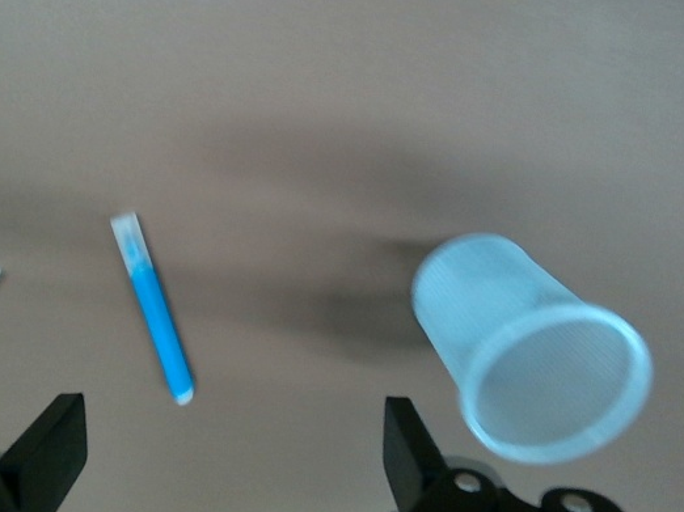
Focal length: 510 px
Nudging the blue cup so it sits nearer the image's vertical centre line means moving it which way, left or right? Left.
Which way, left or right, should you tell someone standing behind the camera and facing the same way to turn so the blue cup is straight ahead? Right.
